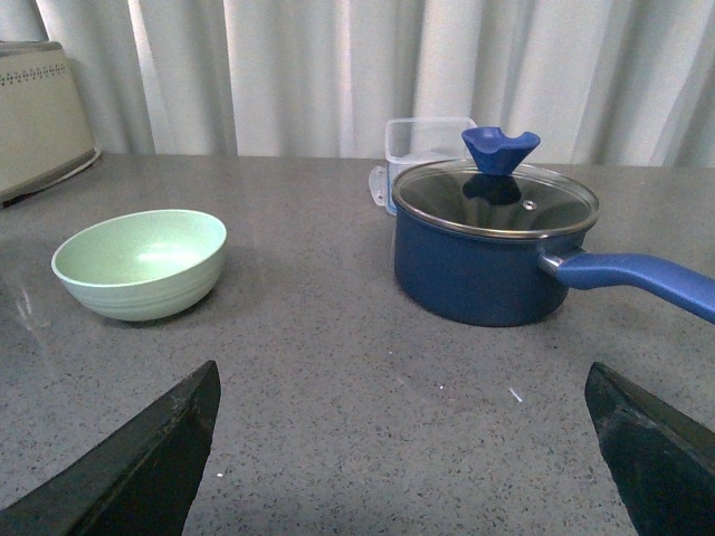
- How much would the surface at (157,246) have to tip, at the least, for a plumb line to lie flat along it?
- About 27°.
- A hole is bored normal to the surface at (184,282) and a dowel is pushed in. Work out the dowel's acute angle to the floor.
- About 14°.
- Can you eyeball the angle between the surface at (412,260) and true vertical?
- About 4°.
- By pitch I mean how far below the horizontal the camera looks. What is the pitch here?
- About 30°.
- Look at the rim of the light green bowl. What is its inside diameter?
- About 13.1 cm.
